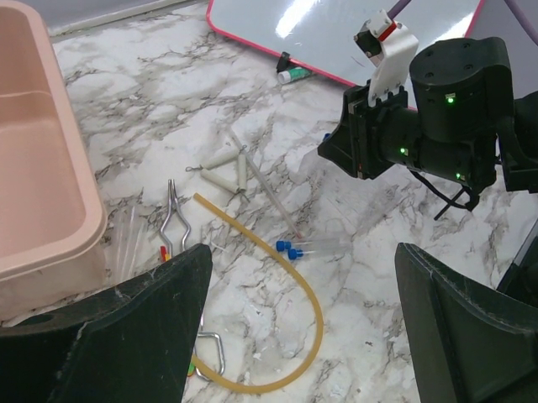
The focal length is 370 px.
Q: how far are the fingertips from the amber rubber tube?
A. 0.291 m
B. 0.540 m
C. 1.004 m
A.
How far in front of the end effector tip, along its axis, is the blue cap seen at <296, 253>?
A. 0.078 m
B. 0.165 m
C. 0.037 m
B.
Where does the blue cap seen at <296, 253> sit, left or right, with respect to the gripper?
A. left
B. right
A.
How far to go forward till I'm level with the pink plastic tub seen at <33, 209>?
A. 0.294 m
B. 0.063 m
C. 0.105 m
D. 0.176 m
D.
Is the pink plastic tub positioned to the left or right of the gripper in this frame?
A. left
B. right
A.
